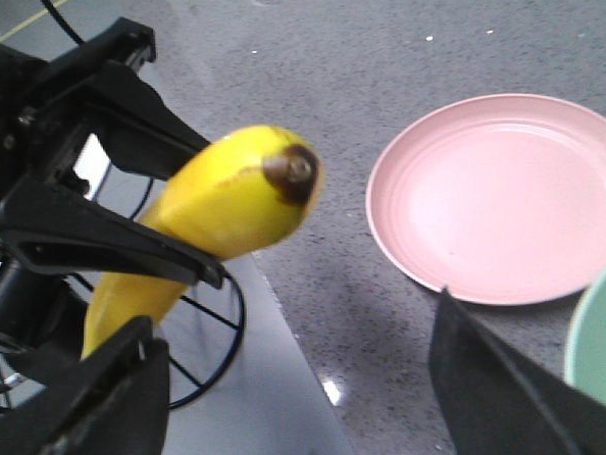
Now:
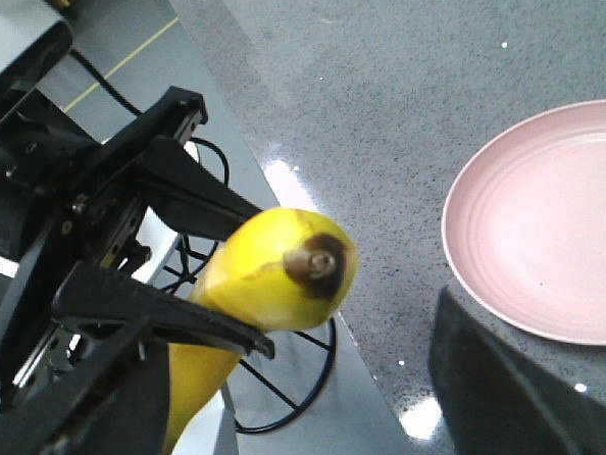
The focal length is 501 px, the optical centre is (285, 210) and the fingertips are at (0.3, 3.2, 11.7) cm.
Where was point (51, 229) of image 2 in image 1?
out of view
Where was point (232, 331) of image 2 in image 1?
[184, 255]
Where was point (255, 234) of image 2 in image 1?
[229, 147]
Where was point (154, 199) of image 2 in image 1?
[99, 128]
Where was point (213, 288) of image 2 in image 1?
[172, 207]
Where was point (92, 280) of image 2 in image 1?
[40, 194]
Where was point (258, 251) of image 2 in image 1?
[234, 158]
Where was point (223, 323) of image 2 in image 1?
[177, 248]
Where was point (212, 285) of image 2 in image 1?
[171, 204]
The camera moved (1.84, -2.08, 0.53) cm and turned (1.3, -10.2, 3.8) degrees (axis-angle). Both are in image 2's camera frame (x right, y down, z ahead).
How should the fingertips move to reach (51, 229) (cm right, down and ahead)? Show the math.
Same point in image 1: out of view, so can't triangulate
Depth by eye ≈ 19.4 cm
Right of the camera = (x − centre x) × depth / focal length = (51 − 285) × 19.4 / 501 = -9.1 cm
Down from the camera = (y − centre y) × depth / focal length = (229 − 210) × 19.4 / 501 = 0.7 cm
Offset = (right, down, depth) − fingertips = (-9.1, 0.7, 19.4) − (0.3, 3.2, 11.7) = (-9.4, -2.5, 7.7) cm
Between the fingers? no
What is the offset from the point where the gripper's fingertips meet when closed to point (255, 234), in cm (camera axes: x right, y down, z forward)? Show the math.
Same point in image 1: (229, 147)
Lens distortion: small
Corrected for the turn = (229, 147) rotated by (-1.3, 10.2, -3.8) degrees = (315, 160)
Shift in y = 160 − 234 = -74 px
Pixels from centre = 160 − 210 = -50 px
Depth = (focal length × move down − pixels from centre × move ahead) / shift = (501 × (-2.08) − (-50) × 0.53) / (-74) = (-1042.08 − (-26.5)) / (-74) = -1015.58 / (-74) = 13.7 cm
Right of the camera = (x − centre x) × depth / focal length = (255 − 285) × 13.7 / 501 = -0.8 cm
Down from the camera = (y − centre y) × depth / focal length = (234 − 210) × 13.7 / 501 = 0.7 cm
Offset = (right, down, depth) − fingertips = (-0.8, 0.7, 13.7) − (0.3, 3.2, 11.7) = (-1.1, -2.5, 2.0) cm
Between the fingers? no
